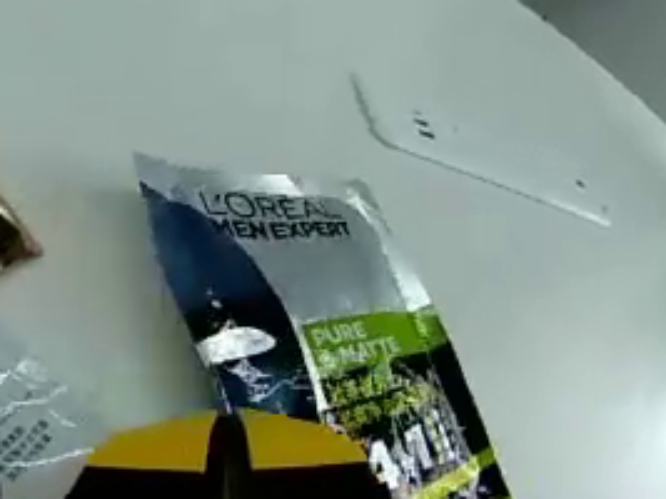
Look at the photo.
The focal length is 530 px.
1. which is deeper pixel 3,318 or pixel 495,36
pixel 495,36
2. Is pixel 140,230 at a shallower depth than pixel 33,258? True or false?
False
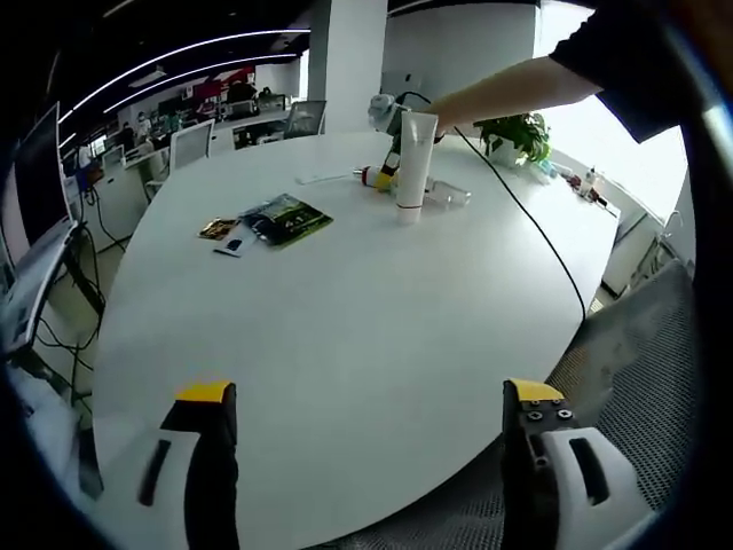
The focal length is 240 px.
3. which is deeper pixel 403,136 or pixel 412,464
pixel 403,136
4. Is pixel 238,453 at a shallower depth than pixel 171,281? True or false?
True
